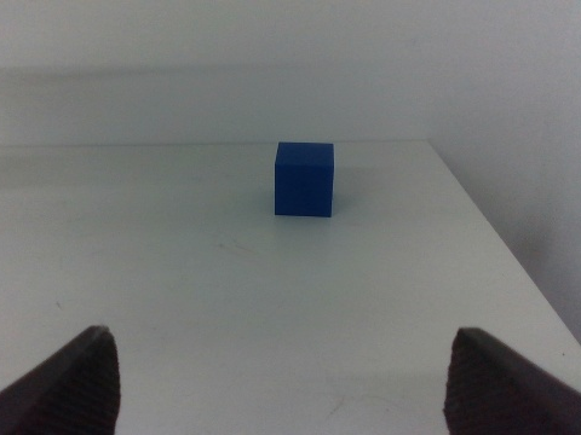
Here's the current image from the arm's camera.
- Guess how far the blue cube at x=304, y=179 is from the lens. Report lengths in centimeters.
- 47.0 cm
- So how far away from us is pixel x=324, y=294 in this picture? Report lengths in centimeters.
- 39.1 cm
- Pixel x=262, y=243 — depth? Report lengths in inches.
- 17.8 in
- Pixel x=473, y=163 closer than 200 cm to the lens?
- yes
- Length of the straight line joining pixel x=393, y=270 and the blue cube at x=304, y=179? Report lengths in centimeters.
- 11.0 cm
